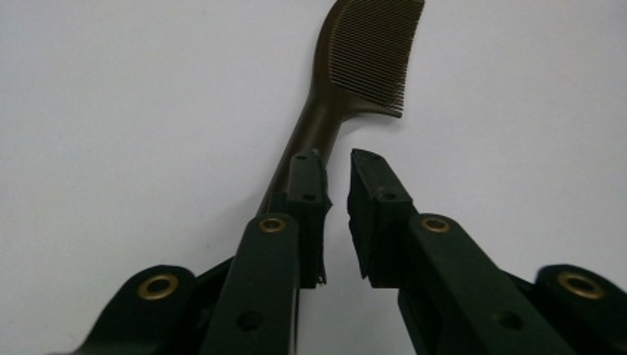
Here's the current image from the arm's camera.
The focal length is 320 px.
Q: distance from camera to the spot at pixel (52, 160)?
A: 13.9 cm
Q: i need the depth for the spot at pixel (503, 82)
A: 17.8 cm
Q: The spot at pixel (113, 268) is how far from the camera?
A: 11.9 cm
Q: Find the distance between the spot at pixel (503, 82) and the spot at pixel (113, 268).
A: 21.0 cm
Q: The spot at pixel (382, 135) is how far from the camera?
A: 15.6 cm
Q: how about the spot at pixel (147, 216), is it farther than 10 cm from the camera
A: Yes
